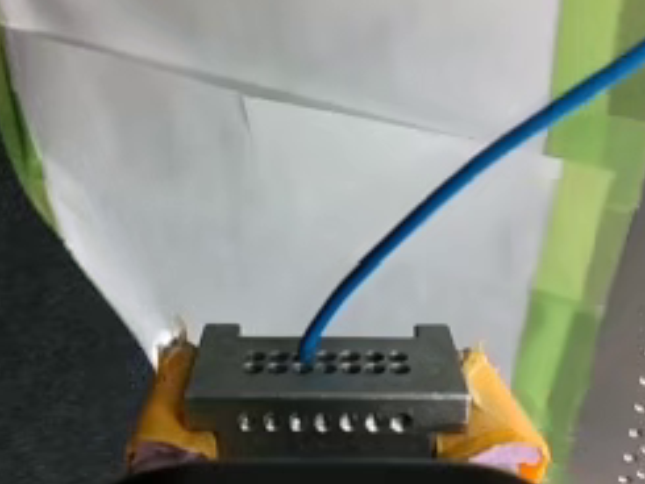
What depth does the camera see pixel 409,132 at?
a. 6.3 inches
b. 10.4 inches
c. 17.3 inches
c. 17.3 inches
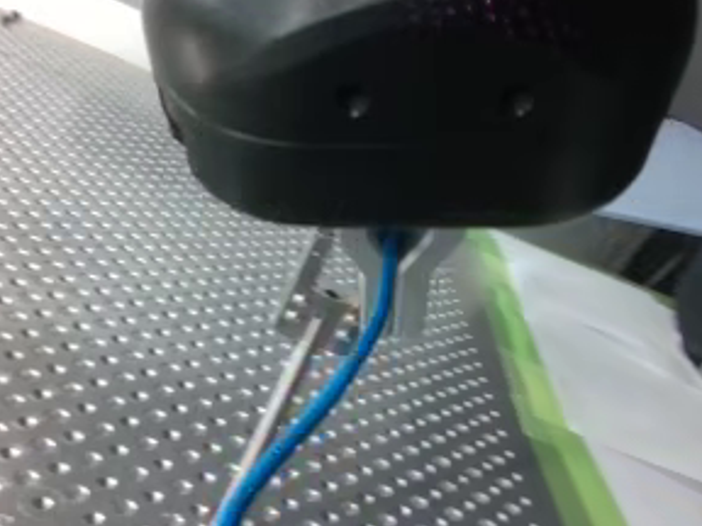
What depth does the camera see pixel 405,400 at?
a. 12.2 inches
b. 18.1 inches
b. 18.1 inches
